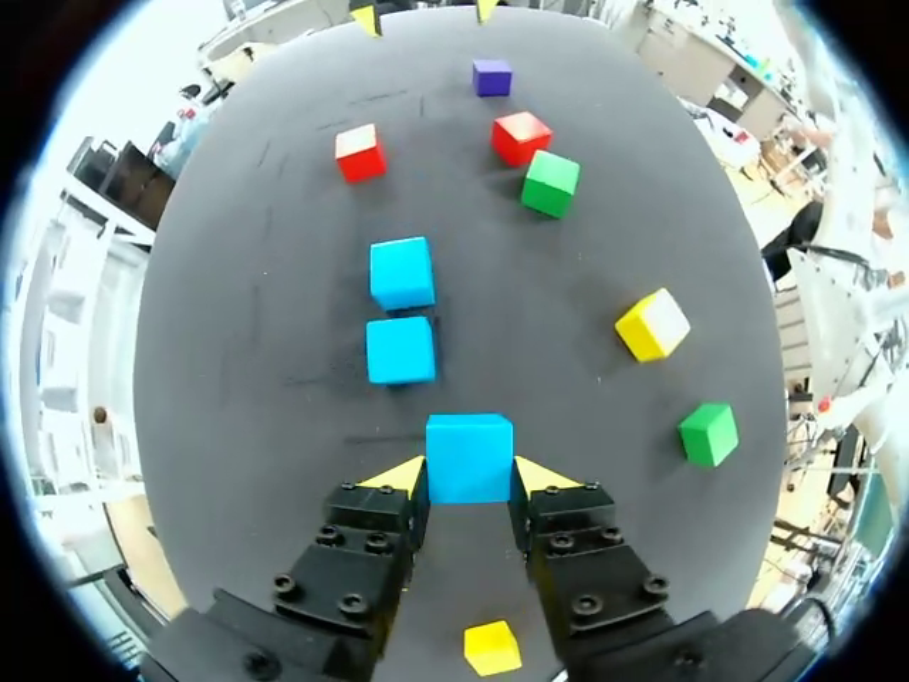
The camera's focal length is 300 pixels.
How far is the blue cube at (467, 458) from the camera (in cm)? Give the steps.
Physical size ≈ 3.1 cm
Endpoints: (426, 460), (513, 457)
Size in the image = √((513 - 426)² + (460 - 457)²) = 87 px
Depth = focal length × physical size / size in the image = 300 × 3.1 / 87 = 10.7 cm
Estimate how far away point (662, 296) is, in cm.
14.7
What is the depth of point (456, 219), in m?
0.185
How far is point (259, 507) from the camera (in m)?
0.152
